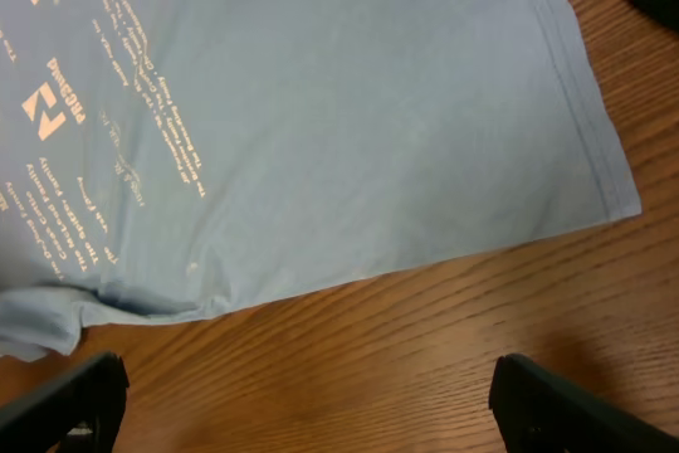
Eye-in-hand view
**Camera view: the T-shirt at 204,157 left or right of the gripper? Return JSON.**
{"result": "left"}

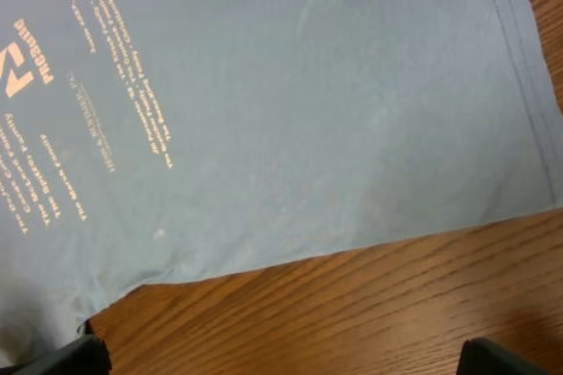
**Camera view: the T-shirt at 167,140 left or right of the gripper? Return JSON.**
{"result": "left"}

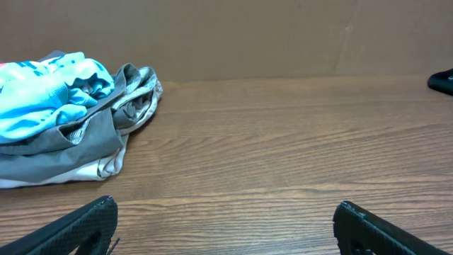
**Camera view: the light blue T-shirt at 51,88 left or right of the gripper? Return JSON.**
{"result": "left"}

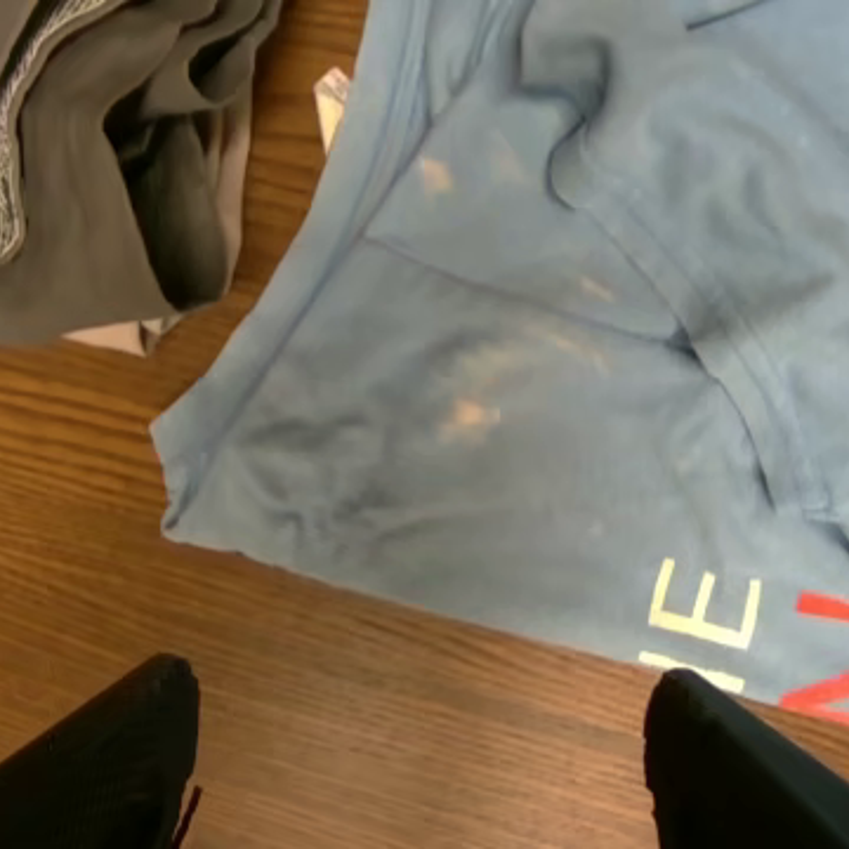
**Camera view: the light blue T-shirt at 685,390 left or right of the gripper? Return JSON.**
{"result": "right"}

